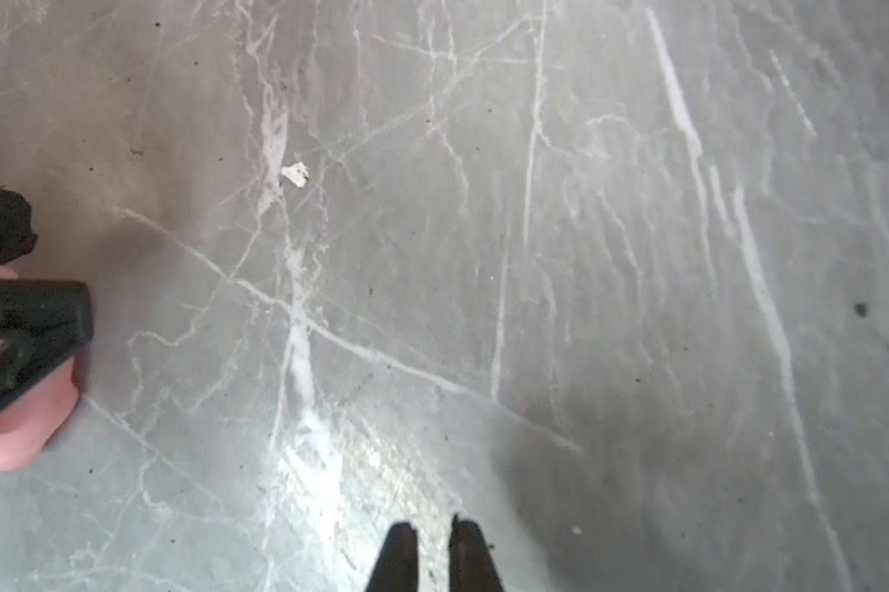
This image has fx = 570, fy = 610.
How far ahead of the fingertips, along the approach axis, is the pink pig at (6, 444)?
In the pointing direction, the distance still to close between the jaws and the pink pig at (6, 444) is 0.047 m.
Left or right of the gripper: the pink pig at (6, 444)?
Measured against the claw, the pink pig at (6, 444) lies left.
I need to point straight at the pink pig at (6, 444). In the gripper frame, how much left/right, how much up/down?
Aligning the claw with the pink pig at (6, 444) in the gripper's own frame takes 0.108 m left and 0.026 m down.
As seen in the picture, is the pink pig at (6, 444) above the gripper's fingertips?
Yes.
